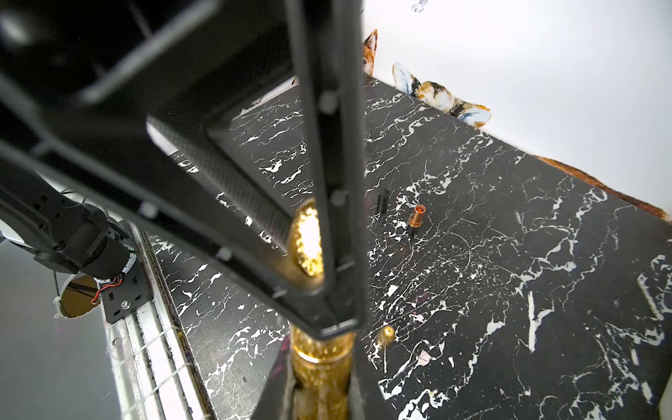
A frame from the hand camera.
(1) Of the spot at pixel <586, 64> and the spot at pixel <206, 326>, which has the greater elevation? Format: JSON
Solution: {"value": "spot at pixel <586, 64>"}
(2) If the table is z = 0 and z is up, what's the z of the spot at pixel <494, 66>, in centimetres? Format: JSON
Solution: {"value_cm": 11.0}
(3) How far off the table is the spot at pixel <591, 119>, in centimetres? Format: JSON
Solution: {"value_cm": 8.4}
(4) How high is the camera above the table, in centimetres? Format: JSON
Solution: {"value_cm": 37.8}
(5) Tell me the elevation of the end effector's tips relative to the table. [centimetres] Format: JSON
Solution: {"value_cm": 27.1}
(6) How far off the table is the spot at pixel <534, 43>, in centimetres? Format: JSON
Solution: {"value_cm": 15.9}
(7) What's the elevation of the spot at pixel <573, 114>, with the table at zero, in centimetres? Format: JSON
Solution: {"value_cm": 8.1}
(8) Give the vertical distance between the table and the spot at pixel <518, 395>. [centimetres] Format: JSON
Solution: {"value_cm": 0.0}
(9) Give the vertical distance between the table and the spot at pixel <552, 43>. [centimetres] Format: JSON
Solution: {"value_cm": 16.5}
